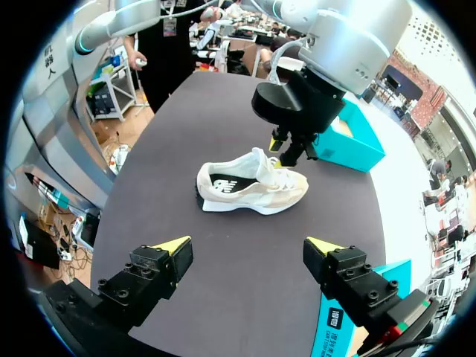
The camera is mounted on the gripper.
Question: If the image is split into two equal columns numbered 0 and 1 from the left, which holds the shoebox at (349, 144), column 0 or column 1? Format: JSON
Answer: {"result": "column 1"}

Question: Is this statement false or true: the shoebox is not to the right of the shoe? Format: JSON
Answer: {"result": "false"}

